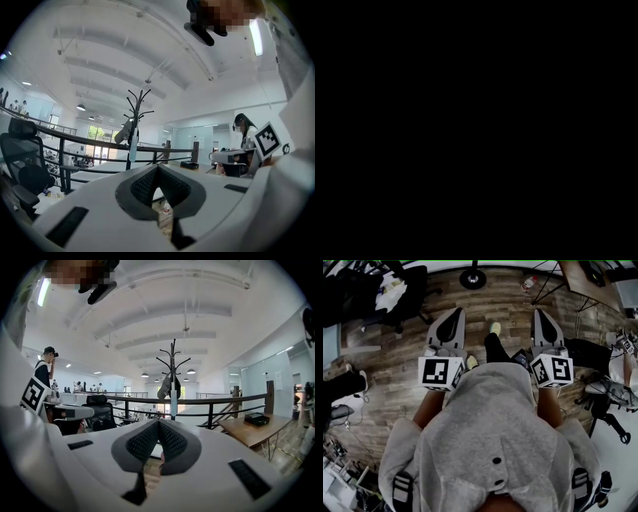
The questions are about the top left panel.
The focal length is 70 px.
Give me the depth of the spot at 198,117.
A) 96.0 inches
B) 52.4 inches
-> A) 96.0 inches
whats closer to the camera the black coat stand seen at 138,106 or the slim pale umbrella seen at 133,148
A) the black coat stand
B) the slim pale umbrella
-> B) the slim pale umbrella
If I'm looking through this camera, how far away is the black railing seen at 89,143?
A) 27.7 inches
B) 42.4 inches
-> A) 27.7 inches
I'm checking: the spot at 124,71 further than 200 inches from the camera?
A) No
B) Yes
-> A) No
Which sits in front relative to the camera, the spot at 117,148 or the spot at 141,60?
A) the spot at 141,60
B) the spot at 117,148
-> B) the spot at 117,148
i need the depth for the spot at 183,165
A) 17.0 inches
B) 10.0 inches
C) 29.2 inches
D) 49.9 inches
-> D) 49.9 inches
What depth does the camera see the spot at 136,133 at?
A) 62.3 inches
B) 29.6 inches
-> B) 29.6 inches
